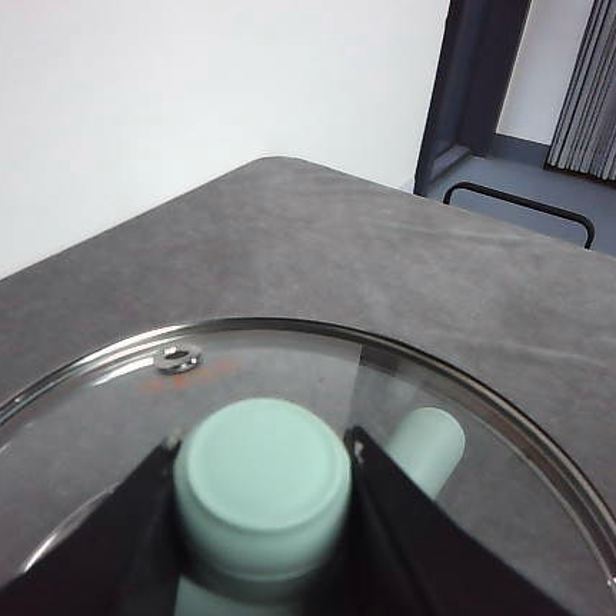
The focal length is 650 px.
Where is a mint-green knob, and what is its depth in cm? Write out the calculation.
Location: (263, 469)
Opposite edges: (262, 399), (262, 590)
Size in pixels = 590 - 399 = 191 px
Physical size ≈ 3.2 cm
Depth = focal length · physical size / size in pixels = 650 · 3.2 / 191 = 10.9 cm
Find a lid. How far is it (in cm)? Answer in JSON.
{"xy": [32, 469], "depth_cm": 16.2}
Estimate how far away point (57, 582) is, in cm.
7.5
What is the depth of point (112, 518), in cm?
9.0
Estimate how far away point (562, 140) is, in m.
3.102
